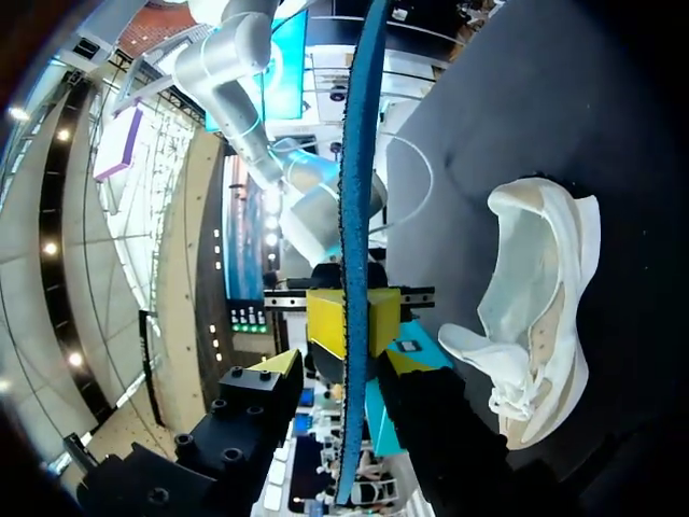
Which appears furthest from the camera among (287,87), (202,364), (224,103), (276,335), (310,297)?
(276,335)

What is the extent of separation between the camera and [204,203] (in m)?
5.49

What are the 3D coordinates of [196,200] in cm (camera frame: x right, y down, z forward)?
(-406.9, -175.5, 523.8)

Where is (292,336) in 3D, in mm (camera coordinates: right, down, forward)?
(-1639, 2373, 7059)

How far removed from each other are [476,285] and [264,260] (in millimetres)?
6618

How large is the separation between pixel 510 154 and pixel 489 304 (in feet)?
0.73

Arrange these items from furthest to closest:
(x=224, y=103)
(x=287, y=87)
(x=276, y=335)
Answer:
(x=276, y=335) → (x=287, y=87) → (x=224, y=103)

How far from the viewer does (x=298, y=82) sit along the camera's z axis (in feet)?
3.35

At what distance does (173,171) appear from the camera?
4.33m

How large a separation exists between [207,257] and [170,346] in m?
2.80

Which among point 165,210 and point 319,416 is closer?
point 165,210

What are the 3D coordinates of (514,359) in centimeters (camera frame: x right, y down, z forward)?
(12.0, 6.7, 11.6)

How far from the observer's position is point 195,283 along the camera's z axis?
5.42m

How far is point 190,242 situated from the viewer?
17.270 feet

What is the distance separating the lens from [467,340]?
0.15 metres

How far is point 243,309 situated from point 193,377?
2806mm

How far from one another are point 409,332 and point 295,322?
688.6 centimetres

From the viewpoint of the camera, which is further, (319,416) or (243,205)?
(243,205)

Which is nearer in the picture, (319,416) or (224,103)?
(224,103)

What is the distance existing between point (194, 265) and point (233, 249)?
1340 mm

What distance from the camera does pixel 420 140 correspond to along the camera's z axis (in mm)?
552

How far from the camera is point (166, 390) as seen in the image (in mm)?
3948

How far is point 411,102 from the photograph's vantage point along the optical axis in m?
2.13
